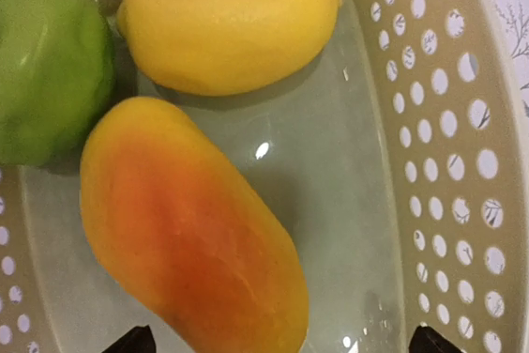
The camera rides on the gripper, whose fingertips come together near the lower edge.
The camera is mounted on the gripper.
I need the offset from my fingertips to the orange-yellow fruit at pixel (195, 241) along my own left/right, up/down and forward/back axes.
2.4 centimeters to the left, 3.7 centimeters up, 0.7 centimeters forward
How far off is the yellow lemon at pixel (228, 23) from whoever took this picture?
9.2 centimeters
Relative to where the hand is now, is the yellow lemon at pixel (228, 23) left or right?
left
Sideways adjustment for the green apple at pixel (41, 62)?
7.7 centimeters to the left
In 3D, how far are the fingertips from the pale green basket at pixel (453, 151)?
8.6 centimeters
How much further along its pointing direction must the tool tip go to reach the level of the green apple at pixel (41, 62)?
2.4 centimeters
